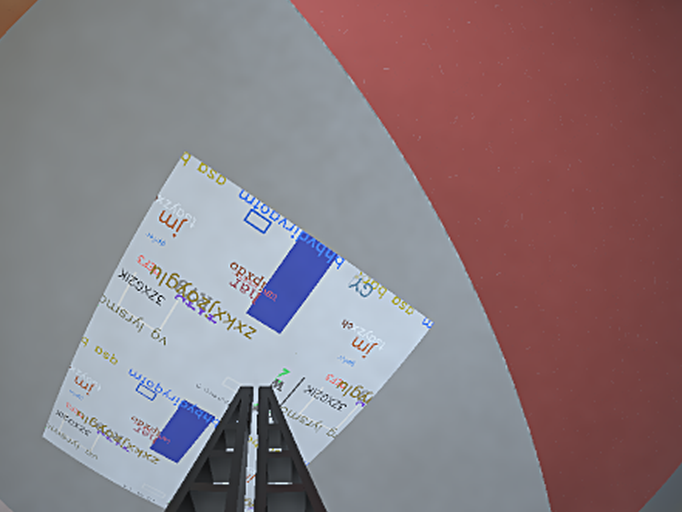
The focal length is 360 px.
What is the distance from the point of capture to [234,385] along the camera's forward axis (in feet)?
0.78

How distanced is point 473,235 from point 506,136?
1.021 feet

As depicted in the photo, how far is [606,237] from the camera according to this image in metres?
1.11

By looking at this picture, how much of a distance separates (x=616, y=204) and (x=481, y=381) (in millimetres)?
1292

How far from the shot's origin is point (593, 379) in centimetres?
127.4

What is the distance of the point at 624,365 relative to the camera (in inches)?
52.10

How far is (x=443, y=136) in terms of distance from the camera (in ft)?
2.96

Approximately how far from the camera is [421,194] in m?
0.23

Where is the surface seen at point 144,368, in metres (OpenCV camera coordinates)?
(-0.141, 0.084, 0.222)

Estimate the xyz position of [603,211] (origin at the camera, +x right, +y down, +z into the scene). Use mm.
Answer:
(998, -158, 1086)

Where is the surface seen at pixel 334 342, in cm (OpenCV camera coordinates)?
(-0.3, 6.1, 24.5)

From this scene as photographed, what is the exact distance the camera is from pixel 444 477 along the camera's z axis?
30.5 centimetres

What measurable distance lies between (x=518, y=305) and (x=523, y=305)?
22 millimetres

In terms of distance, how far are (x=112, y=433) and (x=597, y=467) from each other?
250.3 centimetres

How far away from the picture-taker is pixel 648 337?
52.73 inches

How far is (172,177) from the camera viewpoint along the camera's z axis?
0.20 m
